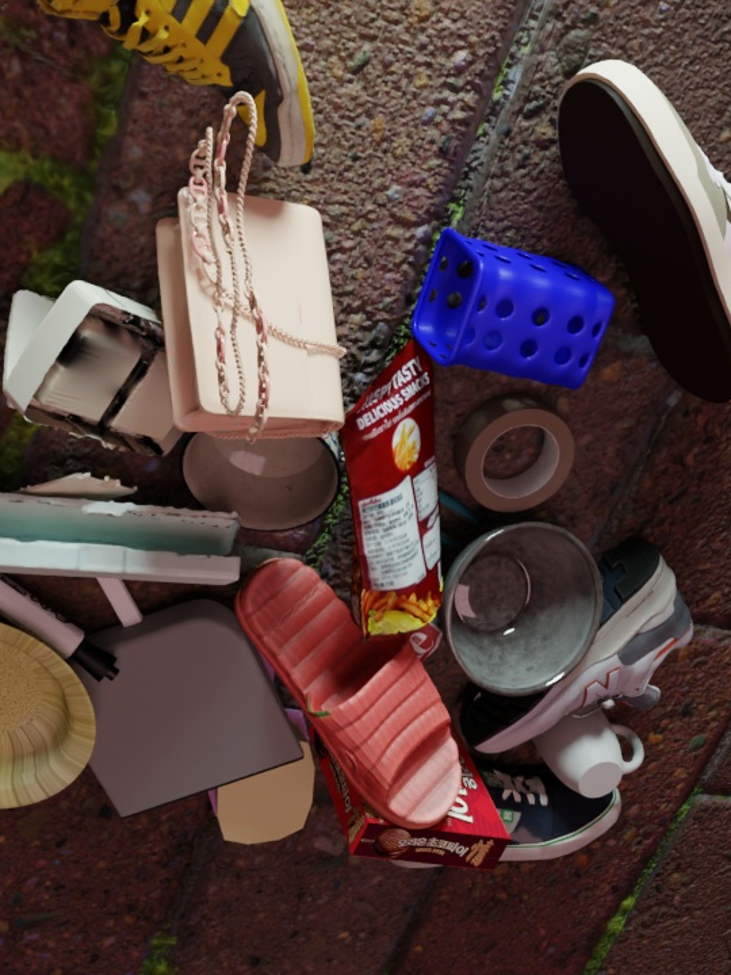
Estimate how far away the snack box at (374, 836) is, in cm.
106.5
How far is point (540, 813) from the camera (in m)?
1.127
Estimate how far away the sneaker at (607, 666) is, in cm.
111.2
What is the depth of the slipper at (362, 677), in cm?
97.6
